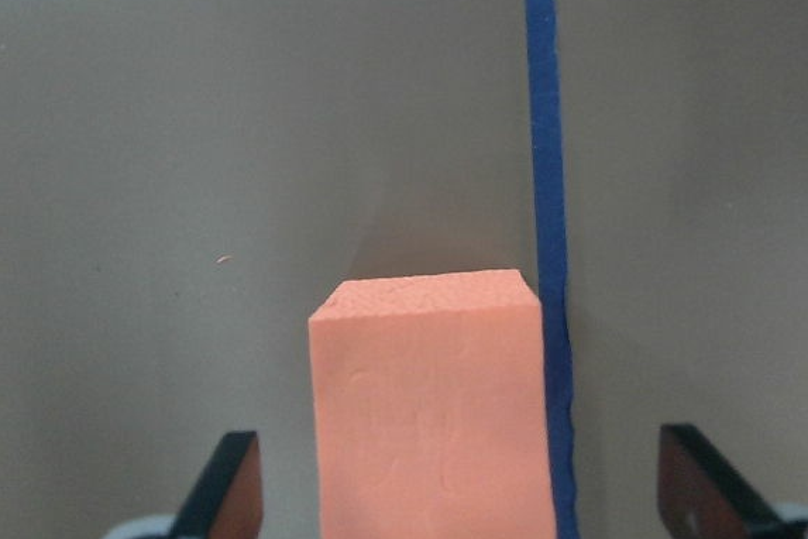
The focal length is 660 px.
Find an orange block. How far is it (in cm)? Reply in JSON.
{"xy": [429, 360], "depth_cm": 16.4}
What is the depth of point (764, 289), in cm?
21.7
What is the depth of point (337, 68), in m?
0.220
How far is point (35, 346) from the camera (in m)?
0.231
